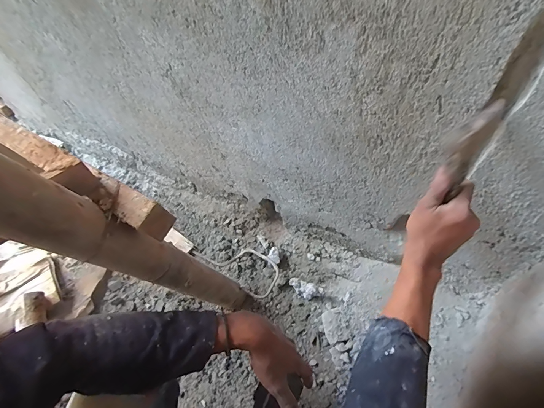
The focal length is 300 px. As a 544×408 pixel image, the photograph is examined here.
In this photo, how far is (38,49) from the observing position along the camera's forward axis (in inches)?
31.47

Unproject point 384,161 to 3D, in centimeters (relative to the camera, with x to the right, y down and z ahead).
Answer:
(18.6, -6.9, 50.3)

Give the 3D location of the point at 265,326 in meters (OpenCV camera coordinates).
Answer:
(-0.009, 0.162, 0.403)

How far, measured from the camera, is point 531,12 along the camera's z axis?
0.287 metres

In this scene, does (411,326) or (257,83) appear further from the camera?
(257,83)

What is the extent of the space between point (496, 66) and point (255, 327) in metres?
0.415

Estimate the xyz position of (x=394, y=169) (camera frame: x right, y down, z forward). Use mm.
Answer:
(202, -57, 503)

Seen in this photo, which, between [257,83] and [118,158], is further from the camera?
[118,158]

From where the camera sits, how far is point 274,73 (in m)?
0.488

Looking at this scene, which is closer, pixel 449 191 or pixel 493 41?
pixel 493 41

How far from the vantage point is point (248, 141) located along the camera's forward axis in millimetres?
647

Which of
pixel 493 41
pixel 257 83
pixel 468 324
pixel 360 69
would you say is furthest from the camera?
pixel 468 324

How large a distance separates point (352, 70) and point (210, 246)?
644mm

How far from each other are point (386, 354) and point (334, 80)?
0.369 m

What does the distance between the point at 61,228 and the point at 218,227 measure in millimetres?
602

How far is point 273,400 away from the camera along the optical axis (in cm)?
42.2

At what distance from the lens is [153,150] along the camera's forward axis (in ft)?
2.961

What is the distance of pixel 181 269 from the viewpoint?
0.503 metres

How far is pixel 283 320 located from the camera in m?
0.752

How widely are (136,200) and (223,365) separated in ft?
1.657

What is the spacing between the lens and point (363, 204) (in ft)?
1.991

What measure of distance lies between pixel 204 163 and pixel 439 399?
0.712 m

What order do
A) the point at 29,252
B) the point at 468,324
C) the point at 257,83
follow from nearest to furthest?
1. the point at 257,83
2. the point at 468,324
3. the point at 29,252
